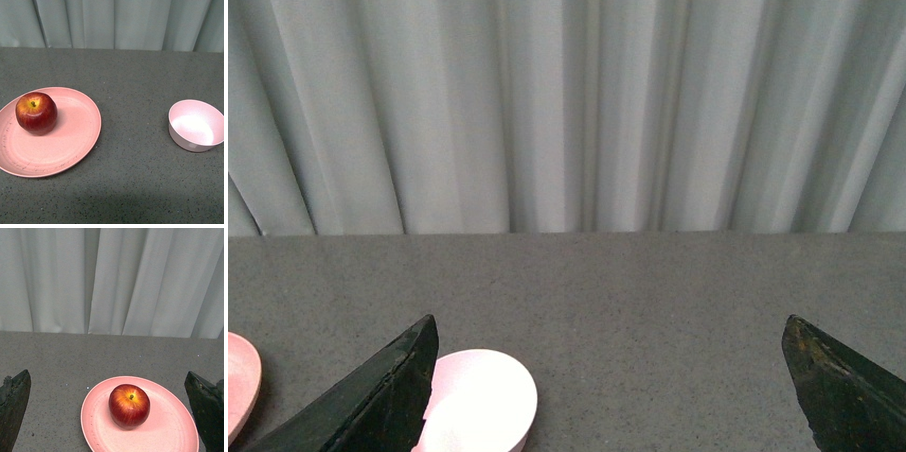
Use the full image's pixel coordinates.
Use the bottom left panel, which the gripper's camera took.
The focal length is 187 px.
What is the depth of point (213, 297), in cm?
64.1
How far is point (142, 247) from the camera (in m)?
0.540
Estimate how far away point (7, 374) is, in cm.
49.1
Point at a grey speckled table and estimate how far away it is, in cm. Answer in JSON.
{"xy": [57, 356], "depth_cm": 56.5}
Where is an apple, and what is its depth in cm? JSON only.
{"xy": [129, 405], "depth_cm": 33.9}
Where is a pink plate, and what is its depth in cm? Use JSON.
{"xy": [96, 426], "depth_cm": 36.9}
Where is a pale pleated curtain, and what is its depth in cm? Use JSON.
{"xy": [57, 274], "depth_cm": 57.0}
